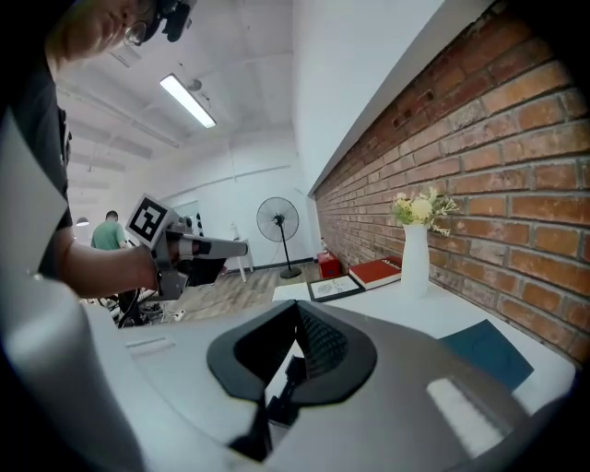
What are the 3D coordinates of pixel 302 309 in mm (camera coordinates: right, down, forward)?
(3, 57, 94)

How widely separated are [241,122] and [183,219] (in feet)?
10.767

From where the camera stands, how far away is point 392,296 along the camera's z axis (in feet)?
1.270

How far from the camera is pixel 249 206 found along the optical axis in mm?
2744

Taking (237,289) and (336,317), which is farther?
(237,289)

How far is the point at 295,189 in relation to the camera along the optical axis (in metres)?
2.712

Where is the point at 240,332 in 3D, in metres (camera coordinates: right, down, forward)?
(-0.030, 0.052, 0.059)

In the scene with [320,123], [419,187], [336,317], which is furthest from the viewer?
[320,123]

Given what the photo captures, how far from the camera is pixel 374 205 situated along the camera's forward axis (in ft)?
2.381

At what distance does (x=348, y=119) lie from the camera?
520mm

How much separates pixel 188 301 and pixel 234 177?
96.48 inches

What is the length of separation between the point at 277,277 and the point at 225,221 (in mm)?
1625

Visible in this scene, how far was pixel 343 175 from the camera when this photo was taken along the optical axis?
1.083 meters

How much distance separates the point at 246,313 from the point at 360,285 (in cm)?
51.1

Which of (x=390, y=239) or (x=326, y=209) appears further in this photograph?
(x=326, y=209)

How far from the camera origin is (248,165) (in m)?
2.633

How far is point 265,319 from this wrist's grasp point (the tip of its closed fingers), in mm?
34

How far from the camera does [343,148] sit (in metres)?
0.766

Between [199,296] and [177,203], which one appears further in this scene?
[177,203]

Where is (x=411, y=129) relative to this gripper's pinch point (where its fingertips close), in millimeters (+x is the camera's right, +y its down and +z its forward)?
(414, -423, 237)

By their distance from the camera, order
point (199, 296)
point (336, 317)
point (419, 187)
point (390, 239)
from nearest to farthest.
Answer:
point (336, 317)
point (419, 187)
point (390, 239)
point (199, 296)

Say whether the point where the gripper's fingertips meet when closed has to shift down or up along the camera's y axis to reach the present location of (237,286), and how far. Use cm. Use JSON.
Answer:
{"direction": "down", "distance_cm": 87.0}

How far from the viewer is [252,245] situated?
2856 mm

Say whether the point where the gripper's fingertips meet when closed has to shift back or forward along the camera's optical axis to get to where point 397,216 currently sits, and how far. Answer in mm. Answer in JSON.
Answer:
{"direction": "forward", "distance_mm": 256}

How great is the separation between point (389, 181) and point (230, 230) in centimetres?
290.9

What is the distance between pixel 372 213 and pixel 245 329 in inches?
33.69

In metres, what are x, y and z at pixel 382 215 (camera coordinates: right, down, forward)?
(0.448, -0.092, 0.672)
